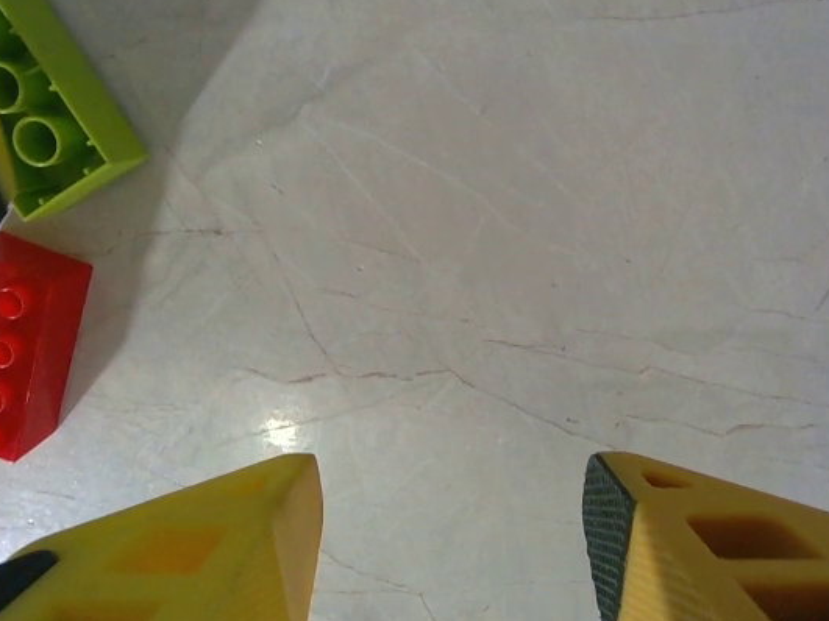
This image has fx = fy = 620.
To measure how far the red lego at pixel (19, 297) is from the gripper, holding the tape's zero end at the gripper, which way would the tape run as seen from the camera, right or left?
Left
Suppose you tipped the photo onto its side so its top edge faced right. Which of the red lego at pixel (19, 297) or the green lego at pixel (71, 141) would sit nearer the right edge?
The green lego
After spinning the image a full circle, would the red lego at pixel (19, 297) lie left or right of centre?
Left
